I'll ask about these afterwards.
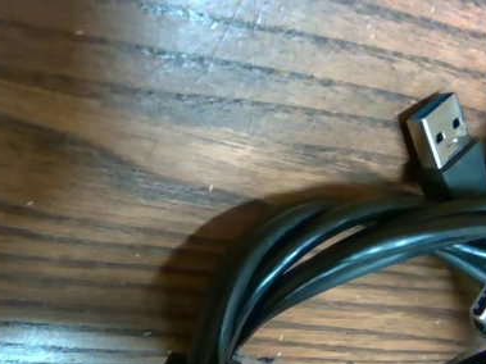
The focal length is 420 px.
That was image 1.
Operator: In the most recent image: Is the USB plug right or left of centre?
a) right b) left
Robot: a) right
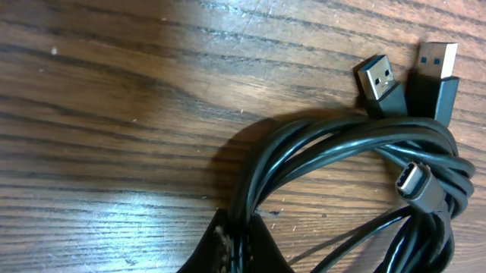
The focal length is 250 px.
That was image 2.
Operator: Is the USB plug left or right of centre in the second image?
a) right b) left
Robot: a) right
